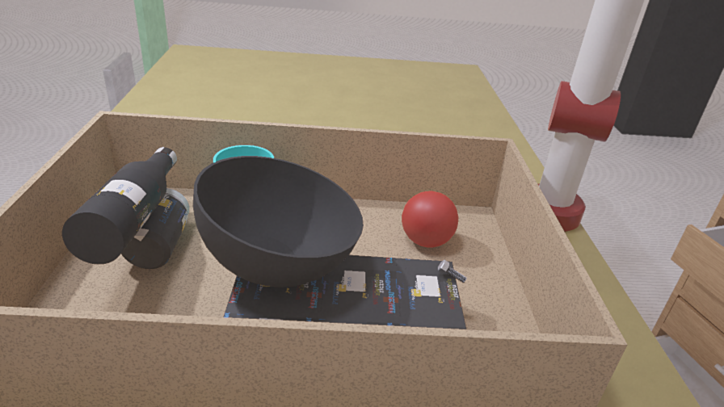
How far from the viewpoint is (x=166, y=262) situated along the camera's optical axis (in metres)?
0.653

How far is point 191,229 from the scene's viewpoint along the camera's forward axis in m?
0.734

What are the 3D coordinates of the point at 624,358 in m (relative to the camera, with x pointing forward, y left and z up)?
(0.599, -0.296, -0.175)

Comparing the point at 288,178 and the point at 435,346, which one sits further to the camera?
the point at 288,178

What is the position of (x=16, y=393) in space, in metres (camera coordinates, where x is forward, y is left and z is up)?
(0.480, 0.313, -0.172)

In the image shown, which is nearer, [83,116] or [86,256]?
[86,256]

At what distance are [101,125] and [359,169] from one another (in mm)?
373

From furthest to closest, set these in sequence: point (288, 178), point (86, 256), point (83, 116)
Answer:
point (83, 116) → point (288, 178) → point (86, 256)

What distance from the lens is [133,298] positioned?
615 mm

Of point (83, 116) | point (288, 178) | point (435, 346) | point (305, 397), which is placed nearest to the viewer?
point (435, 346)

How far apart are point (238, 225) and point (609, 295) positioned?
1.570 ft

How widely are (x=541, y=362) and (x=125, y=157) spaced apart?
2.099 ft

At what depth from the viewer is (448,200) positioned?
0.713 metres

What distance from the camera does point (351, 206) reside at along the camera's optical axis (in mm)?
592

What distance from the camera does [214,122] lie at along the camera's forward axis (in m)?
0.761

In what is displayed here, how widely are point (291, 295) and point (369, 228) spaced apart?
0.795 feet

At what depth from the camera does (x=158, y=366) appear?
0.462 metres

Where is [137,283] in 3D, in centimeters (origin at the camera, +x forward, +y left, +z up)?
(63.6, 26.9, -9.6)

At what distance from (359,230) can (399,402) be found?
0.562 feet

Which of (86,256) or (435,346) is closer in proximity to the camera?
(435,346)

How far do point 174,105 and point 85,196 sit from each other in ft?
1.381

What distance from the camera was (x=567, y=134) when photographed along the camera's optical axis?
74.3 centimetres

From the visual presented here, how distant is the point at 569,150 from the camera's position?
29.57 inches
